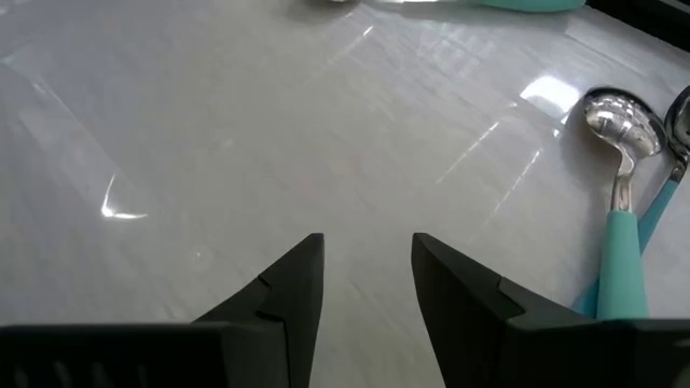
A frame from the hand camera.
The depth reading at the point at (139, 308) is 15.4 cm.
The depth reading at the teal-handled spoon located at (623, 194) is 16.8 cm.
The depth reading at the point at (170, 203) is 17.6 cm.
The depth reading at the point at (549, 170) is 17.8 cm.
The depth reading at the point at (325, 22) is 22.8 cm.
